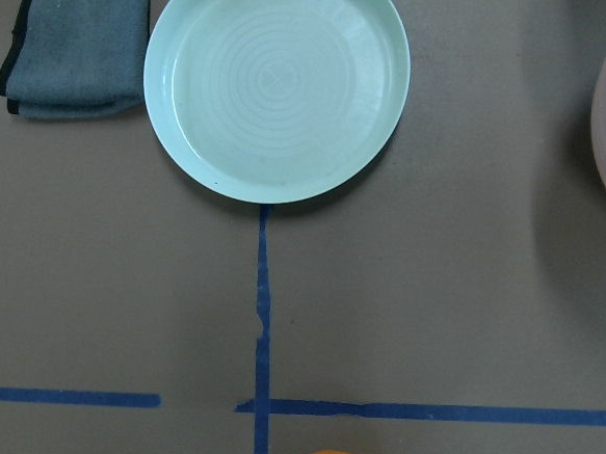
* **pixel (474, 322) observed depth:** 32.2 centimetres
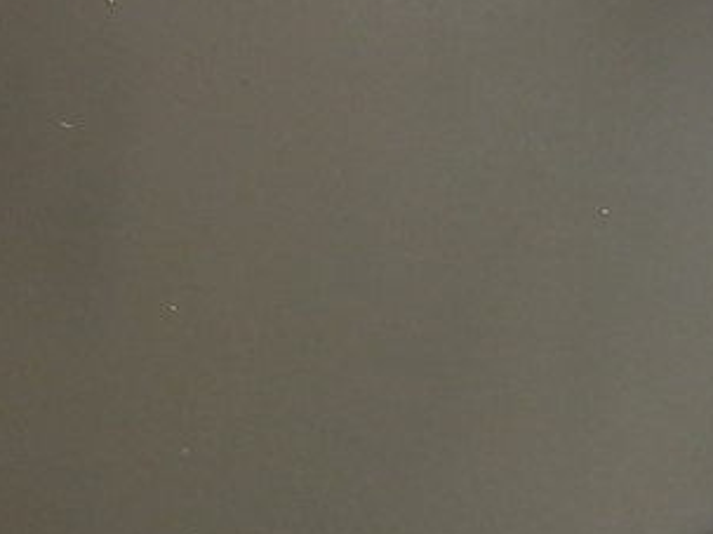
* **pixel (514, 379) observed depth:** 32.0 centimetres
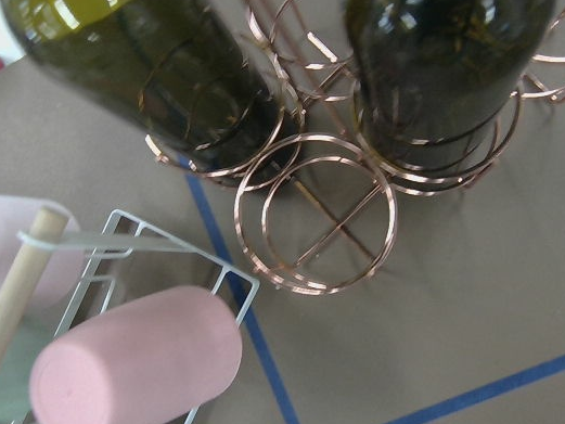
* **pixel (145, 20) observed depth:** 18.8 centimetres
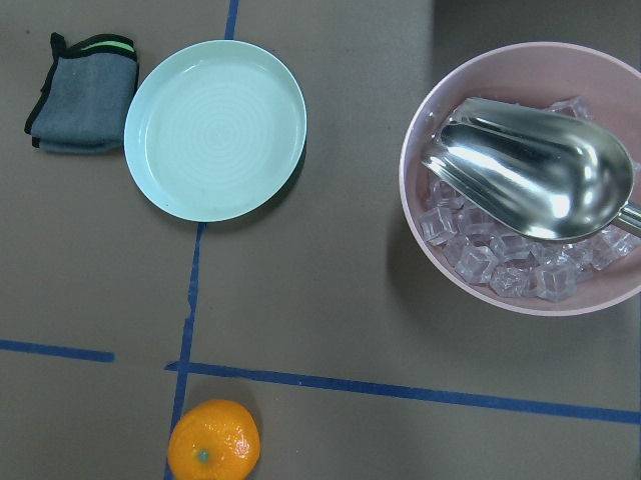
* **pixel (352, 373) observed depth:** 41.7 centimetres
